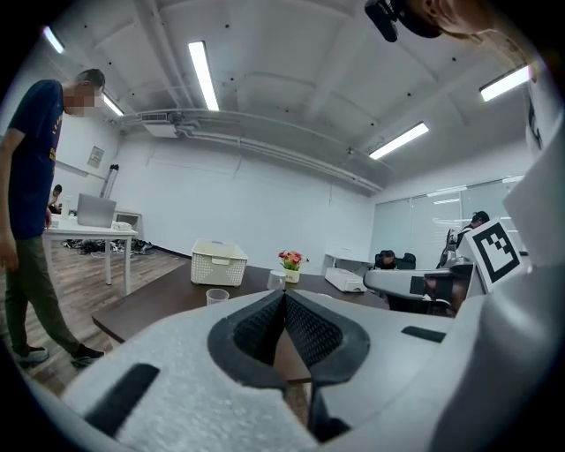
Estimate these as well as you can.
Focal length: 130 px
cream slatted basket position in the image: 219,262
